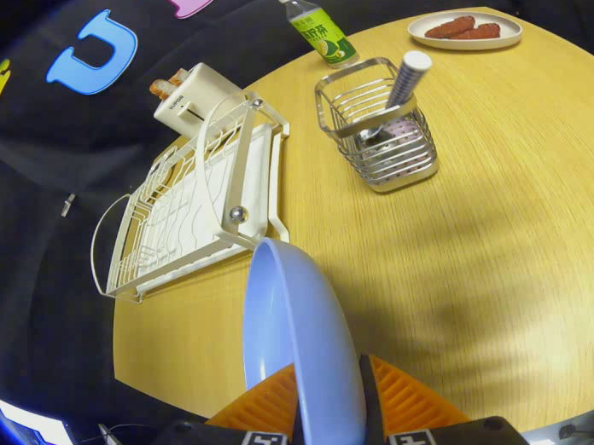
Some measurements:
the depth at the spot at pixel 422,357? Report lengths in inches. 6.4
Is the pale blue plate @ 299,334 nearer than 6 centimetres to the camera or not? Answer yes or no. No
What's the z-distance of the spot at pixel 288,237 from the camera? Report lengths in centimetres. 29.5
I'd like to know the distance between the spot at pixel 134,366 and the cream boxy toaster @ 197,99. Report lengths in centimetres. 59.2
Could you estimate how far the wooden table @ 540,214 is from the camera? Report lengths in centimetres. 14.7
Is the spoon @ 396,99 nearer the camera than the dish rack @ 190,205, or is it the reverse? spoon
